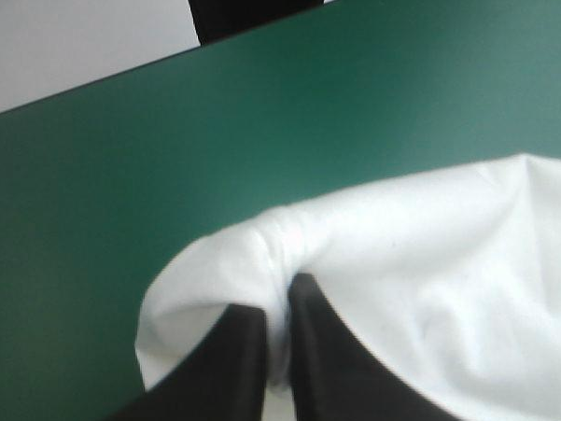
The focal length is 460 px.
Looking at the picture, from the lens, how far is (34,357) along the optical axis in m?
0.212

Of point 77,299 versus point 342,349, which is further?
point 77,299

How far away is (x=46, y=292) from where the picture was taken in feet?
0.736

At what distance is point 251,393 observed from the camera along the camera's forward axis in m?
0.071

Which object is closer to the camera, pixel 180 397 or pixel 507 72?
pixel 180 397

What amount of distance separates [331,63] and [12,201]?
0.190 meters

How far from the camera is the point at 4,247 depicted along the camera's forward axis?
0.236 metres

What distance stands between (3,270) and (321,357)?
0.208 m

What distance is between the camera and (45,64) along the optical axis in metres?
1.618

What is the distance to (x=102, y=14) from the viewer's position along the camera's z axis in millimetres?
1703

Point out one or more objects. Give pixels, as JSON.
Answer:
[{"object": "T-shirt", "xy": [431, 265]}]

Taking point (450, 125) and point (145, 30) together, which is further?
point (145, 30)

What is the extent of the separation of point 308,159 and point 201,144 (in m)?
0.060

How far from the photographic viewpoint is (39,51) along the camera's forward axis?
165.0 centimetres

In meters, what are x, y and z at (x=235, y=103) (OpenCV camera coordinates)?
(-0.026, -0.061, 0.260)

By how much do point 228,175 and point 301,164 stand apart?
3.9 centimetres

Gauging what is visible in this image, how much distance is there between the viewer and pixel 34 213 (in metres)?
0.242

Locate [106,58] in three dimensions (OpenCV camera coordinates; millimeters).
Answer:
(-611, -537, 1608)
